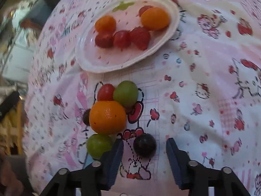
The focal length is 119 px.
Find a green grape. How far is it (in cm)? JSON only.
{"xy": [126, 93], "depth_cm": 13.5}
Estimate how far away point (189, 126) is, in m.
0.118
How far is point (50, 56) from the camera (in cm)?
22.6
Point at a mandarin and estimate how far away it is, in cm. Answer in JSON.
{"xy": [107, 117], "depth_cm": 11.8}
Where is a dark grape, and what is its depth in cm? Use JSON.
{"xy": [144, 144], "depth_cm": 11.8}
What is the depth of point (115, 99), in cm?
13.9
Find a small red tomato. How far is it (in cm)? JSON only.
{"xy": [105, 92], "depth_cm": 14.7}
